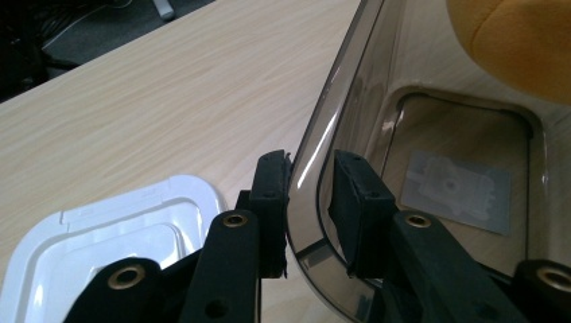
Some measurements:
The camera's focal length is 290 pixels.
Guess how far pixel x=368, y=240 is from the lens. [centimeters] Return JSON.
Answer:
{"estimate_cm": 7.4}
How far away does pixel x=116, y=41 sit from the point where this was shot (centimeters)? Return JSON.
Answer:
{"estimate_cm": 143.3}
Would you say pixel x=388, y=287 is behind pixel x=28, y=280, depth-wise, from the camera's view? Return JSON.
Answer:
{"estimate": false}
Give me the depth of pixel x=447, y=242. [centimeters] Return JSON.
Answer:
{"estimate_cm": 6.2}
